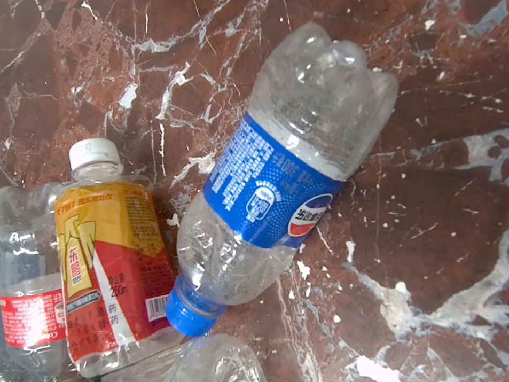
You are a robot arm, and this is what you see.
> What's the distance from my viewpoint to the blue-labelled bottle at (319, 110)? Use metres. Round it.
Roughly 0.14 metres.
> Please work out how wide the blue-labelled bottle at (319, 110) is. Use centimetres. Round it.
Roughly 5 centimetres.
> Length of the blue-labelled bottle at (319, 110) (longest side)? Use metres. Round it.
Roughly 0.16 metres.
